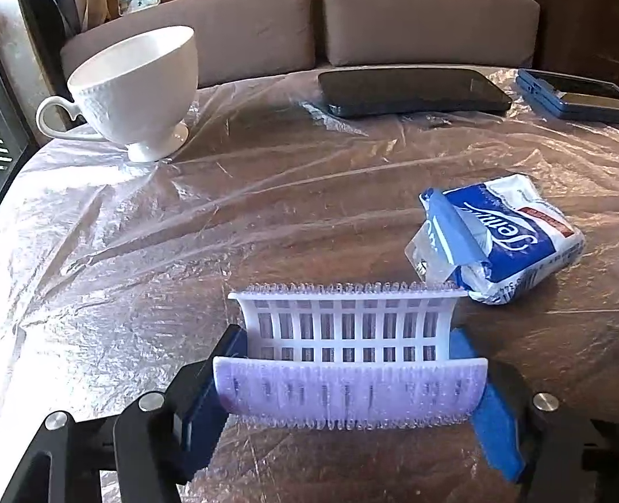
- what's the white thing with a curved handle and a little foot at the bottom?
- it's a white teacup.
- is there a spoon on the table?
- no, there isn't
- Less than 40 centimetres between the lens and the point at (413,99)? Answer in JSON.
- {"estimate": true}
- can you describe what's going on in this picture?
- a gripper with blue pads is holding a purple, bristly hair roller over a table covered in clear plastic. around the table there's a cup, an opened packet and a couple of phone-like devices. behind it you can see some brownish seat cushions.
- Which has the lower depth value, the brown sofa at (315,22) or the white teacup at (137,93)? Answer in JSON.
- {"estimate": "white teacup"}
